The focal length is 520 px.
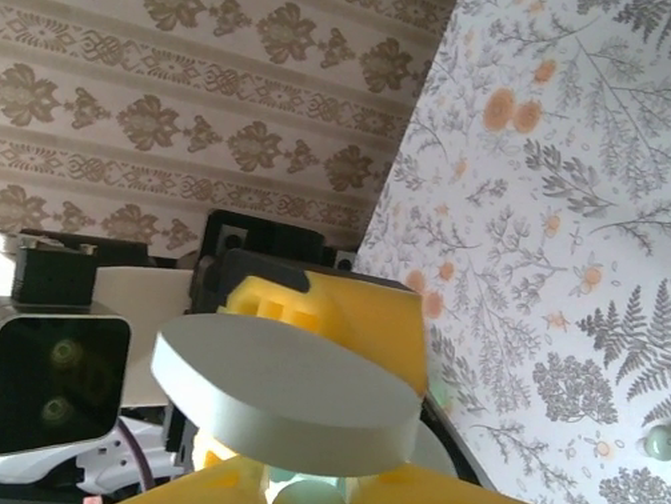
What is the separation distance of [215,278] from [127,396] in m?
0.06

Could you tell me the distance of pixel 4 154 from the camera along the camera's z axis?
580 millimetres

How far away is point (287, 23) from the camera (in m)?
0.62

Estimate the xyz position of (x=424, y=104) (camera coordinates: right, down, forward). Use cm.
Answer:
(10.4, -17.2, 62.4)

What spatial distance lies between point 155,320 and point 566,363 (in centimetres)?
33.0

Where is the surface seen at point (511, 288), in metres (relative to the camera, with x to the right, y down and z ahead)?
(0.153, 0.032, 0.462)

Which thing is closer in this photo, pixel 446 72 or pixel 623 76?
pixel 623 76

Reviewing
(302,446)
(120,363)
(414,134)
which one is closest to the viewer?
(302,446)

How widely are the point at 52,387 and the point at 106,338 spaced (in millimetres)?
20

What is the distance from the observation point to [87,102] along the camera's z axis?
58.5 centimetres

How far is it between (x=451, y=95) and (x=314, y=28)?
0.614 feet

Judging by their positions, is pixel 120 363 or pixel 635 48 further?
pixel 635 48

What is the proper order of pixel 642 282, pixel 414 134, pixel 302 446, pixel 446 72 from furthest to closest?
pixel 414 134
pixel 446 72
pixel 642 282
pixel 302 446

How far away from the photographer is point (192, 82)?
615 mm

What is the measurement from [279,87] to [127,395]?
0.54 m

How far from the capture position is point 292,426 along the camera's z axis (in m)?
0.07

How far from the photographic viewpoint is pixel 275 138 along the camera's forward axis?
681mm

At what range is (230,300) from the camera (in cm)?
15.6

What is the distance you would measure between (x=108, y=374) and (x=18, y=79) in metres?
0.53

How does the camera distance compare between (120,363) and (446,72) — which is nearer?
(120,363)

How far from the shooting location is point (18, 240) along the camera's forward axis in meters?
0.16

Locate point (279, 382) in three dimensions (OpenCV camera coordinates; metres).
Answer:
(-0.009, 0.021, 0.085)

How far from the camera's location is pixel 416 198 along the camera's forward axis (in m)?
0.61
